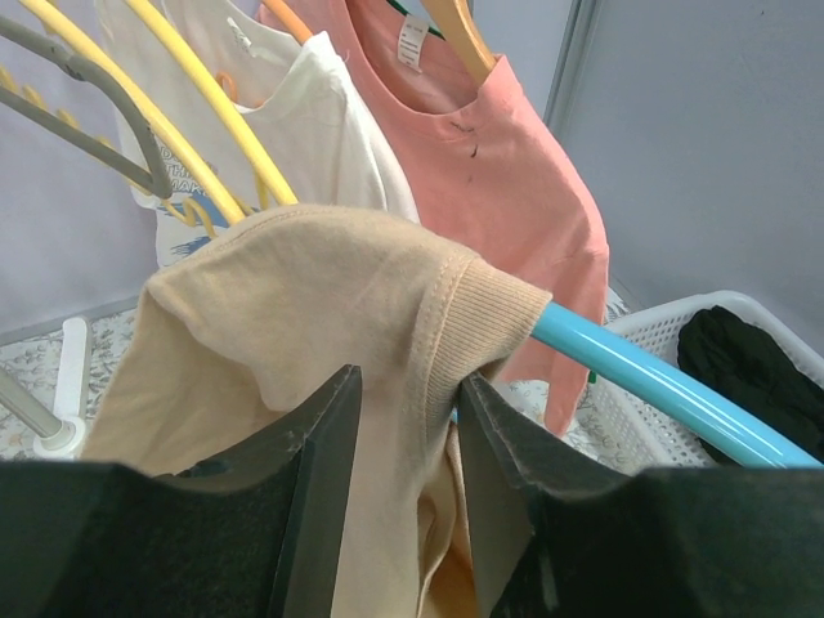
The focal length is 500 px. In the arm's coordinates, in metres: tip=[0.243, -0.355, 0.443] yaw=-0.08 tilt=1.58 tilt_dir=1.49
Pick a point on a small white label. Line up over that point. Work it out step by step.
Small white label: pixel (416, 28)
Where the gripper would land: (402, 378)
Gap right in the image ~ 0.009 m
Gap up in the image ~ 0.346 m
Image right, in the arm's axes = (cos(yaw), sin(yaw)) = (cos(-0.08), sin(-0.08)) = (0.997, -0.080)
Image up, in the arm's axes = (-sin(yaw), cos(yaw)) = (0.080, 0.997)
Move = gap right * image right + gap up * image up = 0.009 * (0.997, -0.080) + 0.346 * (0.080, 0.997) = (0.037, 0.344) m
Target = tip + move = (0.243, -0.355) + (0.037, 0.344) = (0.280, -0.011) m
Length of the move = sqrt(0.037**2 + 0.344**2) = 0.346 m
Lined up already (within 0.02 m)? 0.346 >= 0.02, so no
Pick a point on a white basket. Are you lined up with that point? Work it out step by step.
White basket: pixel (653, 438)
Where the gripper would land: (402, 378)
Gap right in the image ~ 0.269 m
Gap up in the image ~ 0.146 m (measured parallel to the ground, though from here the point appears below the landing spot)
Image right, in the arm's axes = (cos(yaw), sin(yaw)) = (cos(-0.08), sin(-0.08)) = (0.997, -0.080)
Image up, in the arm's axes = (-sin(yaw), cos(yaw)) = (0.080, 0.997)
Move = gap right * image right + gap up * image up = 0.269 * (0.997, -0.080) + 0.146 * (0.080, 0.997) = (0.280, 0.124) m
Target = tip + move = (0.243, -0.355) + (0.280, 0.124) = (0.523, -0.231) m
Length of the move = sqrt(0.280**2 + 0.124**2) = 0.306 m
Lined up (within 0.02 m)? 0.306 >= 0.02, so no
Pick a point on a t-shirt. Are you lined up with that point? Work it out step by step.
T-shirt: pixel (496, 186)
Where the gripper would land: (402, 378)
Gap right in the image ~ 0.076 m
Gap up in the image ~ 0.249 m
Image right, in the arm's axes = (cos(yaw), sin(yaw)) = (cos(-0.08), sin(-0.08)) = (0.997, -0.080)
Image up, in the arm's axes = (-sin(yaw), cos(yaw)) = (0.080, 0.997)
Move = gap right * image right + gap up * image up = 0.076 * (0.997, -0.080) + 0.249 * (0.080, 0.997) = (0.096, 0.242) m
Target = tip + move = (0.243, -0.355) + (0.096, 0.242) = (0.339, -0.113) m
Length of the move = sqrt(0.096**2 + 0.242**2) = 0.260 m
Lined up (within 0.02 m)? 0.260 >= 0.02, so no
